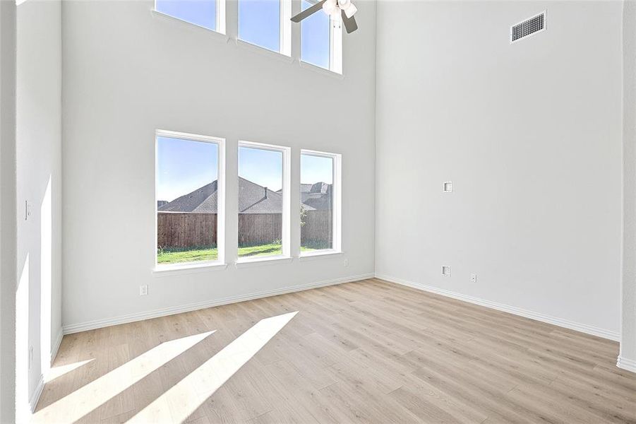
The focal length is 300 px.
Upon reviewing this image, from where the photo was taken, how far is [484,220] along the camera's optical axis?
4.04 meters

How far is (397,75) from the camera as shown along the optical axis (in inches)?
204

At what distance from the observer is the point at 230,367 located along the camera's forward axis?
2447 millimetres

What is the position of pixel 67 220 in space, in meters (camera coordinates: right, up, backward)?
(-2.52, -0.09, -3.06)

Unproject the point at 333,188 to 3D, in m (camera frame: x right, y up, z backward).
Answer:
(0.27, 0.41, -5.24)

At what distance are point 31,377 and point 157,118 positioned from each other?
2.66m

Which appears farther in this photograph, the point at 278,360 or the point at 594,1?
the point at 594,1

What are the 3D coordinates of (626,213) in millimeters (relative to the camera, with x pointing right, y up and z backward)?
(2556, -15, -2523)

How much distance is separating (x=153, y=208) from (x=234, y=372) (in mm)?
2139

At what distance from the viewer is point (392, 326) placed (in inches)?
131

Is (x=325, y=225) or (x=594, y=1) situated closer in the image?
(x=594, y=1)

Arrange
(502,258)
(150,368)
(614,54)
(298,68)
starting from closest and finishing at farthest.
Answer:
(150,368)
(614,54)
(502,258)
(298,68)

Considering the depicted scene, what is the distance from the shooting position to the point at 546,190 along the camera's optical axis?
3.48m

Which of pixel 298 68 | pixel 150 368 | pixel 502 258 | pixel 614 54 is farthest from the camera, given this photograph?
pixel 298 68

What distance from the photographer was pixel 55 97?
9.01 feet

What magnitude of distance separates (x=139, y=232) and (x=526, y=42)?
5063 mm

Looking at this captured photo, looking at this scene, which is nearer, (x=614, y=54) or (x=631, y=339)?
(x=631, y=339)

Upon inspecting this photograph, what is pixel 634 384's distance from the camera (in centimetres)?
222

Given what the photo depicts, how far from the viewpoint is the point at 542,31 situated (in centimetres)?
352

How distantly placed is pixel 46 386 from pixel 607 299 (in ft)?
16.1

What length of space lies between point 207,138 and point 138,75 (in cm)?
97

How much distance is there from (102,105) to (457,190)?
449cm

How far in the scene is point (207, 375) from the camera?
2.32 metres
